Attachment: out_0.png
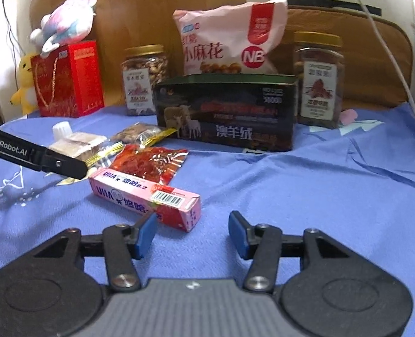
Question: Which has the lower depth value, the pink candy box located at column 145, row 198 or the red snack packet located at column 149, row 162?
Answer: The pink candy box

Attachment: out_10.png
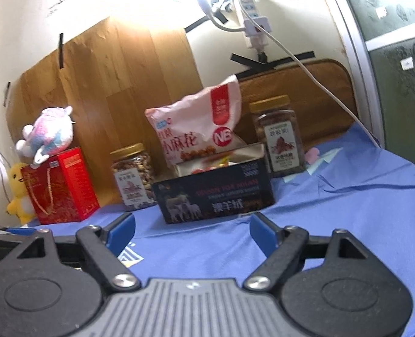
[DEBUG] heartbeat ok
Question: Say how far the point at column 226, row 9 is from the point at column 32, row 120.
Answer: Approx. 719mm

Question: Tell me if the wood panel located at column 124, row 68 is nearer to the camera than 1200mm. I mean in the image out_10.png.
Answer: Yes

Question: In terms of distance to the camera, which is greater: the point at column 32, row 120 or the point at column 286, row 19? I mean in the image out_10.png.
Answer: The point at column 32, row 120

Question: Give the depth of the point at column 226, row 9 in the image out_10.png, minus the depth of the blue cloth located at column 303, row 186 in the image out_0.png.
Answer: 265mm

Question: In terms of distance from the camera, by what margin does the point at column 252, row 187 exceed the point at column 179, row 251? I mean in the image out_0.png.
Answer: Approx. 57mm

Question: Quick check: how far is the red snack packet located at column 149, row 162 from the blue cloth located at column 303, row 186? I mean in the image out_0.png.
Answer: Approx. 168mm

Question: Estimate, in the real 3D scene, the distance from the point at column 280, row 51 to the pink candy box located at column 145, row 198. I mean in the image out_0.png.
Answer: Approx. 368mm

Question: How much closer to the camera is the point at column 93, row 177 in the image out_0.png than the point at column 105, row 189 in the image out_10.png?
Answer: 433mm

